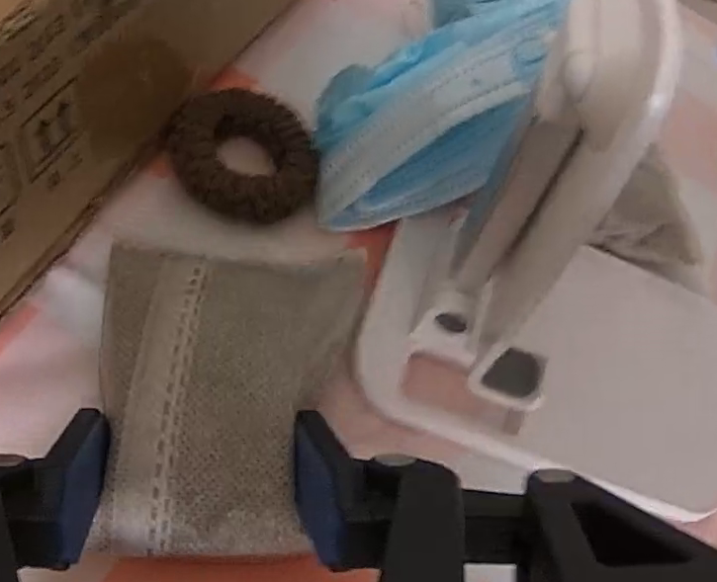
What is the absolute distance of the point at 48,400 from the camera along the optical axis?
0.551 feet

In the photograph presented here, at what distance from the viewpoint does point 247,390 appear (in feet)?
0.495

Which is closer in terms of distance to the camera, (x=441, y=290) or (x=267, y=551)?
(x=267, y=551)

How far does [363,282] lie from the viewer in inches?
7.31

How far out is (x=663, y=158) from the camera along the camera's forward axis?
0.838 feet

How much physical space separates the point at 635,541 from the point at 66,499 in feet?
0.263

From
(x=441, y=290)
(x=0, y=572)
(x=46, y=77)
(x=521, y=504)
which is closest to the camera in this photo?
(x=0, y=572)

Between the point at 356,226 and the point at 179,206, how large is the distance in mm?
51

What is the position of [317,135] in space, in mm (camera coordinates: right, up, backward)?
(-11, 45, -214)

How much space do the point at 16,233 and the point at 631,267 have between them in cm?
17.9

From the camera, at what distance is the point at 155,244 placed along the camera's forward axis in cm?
19.7

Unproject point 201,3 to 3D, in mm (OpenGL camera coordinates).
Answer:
(-42, 80, -192)

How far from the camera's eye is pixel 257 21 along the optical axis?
23.4 cm

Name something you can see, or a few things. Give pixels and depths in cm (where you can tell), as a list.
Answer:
- grey lace-trimmed fabric pouch (218, 380)
- white phone stand (583, 203): 12.3 cm
- brown cardboard box (49, 143): 15.7 cm

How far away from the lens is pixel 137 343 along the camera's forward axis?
152 millimetres

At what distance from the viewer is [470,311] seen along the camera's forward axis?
0.594ft

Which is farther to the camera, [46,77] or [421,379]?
[421,379]

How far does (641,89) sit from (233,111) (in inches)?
5.52
